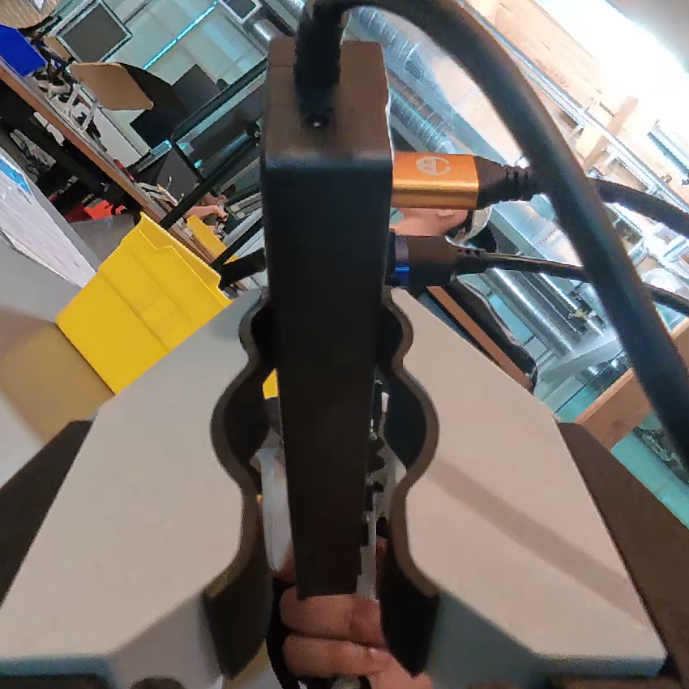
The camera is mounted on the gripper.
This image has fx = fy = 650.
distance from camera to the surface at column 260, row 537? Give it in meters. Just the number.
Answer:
0.078
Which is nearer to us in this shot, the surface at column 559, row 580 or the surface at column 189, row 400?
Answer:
surface at column 559, row 580
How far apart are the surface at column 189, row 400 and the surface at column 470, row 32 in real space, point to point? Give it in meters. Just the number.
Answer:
0.062
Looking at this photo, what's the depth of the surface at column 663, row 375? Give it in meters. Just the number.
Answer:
0.069
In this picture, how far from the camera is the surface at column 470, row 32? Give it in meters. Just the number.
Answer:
0.080
